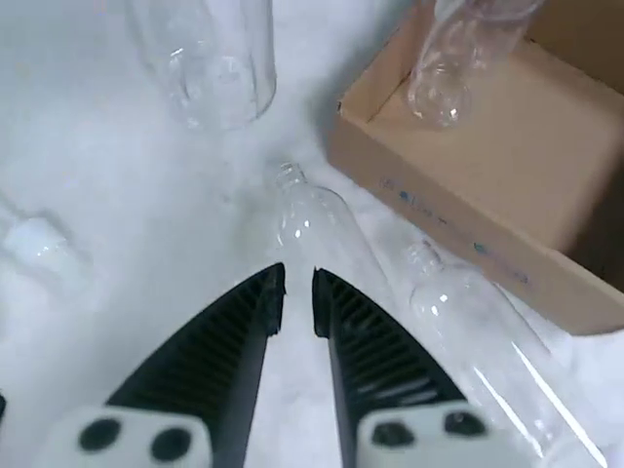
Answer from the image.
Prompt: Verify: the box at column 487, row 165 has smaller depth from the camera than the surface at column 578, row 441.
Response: No.

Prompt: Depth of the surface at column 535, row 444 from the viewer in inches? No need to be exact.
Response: 9

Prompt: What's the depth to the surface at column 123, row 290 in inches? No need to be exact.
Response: 10

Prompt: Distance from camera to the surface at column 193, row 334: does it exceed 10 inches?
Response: No.

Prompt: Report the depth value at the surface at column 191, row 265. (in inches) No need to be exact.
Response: 10

